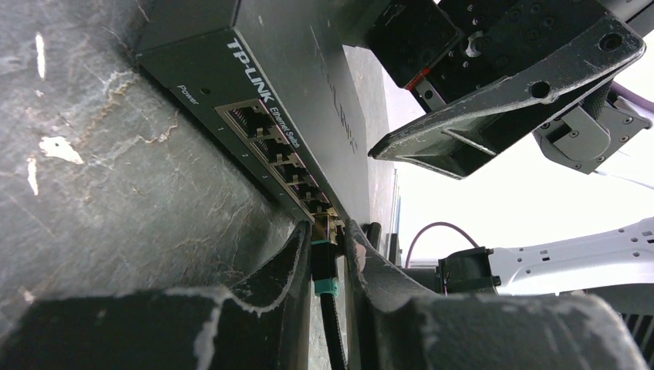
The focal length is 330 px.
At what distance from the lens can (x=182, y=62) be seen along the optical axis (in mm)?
79

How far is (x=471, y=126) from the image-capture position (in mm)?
174

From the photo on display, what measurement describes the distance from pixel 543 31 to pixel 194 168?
7.31 inches

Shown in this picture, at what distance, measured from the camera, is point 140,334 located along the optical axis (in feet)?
0.102

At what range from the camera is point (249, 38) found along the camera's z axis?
76 millimetres

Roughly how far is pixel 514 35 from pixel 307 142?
0.147 meters

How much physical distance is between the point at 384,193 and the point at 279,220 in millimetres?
382

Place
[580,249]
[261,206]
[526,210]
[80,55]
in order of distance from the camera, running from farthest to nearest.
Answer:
[526,210] → [580,249] → [261,206] → [80,55]

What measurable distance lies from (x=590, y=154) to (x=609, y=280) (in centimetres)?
21.8

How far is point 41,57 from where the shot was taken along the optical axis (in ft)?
0.202

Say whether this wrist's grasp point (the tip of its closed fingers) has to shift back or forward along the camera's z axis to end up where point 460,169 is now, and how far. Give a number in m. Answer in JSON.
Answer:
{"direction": "forward", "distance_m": 0.048}

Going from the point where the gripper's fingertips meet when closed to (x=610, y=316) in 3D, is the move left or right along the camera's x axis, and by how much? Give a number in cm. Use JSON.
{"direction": "right", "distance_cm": 2.9}

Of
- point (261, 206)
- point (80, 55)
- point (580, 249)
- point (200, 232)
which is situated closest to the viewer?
point (80, 55)

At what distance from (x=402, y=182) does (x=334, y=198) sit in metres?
0.656

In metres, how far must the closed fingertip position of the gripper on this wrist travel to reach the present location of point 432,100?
0.126

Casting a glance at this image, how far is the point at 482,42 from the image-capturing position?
0.629 feet

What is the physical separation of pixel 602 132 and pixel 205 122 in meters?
0.295

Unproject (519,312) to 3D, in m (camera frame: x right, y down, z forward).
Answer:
(0.018, 0.012, 0.032)

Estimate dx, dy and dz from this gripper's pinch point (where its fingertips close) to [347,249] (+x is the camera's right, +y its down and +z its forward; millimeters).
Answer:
(7, 2, -40)

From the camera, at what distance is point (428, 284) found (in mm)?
486

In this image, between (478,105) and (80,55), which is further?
(478,105)

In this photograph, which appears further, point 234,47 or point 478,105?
point 478,105

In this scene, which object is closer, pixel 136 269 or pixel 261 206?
pixel 136 269

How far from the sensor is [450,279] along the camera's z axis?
46.6cm

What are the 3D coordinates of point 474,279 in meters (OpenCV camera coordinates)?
(0.192, 0.126, 0.447)

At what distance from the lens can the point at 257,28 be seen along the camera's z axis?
8.0cm

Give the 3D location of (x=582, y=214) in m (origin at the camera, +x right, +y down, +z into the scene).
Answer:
(0.545, 0.062, 0.719)
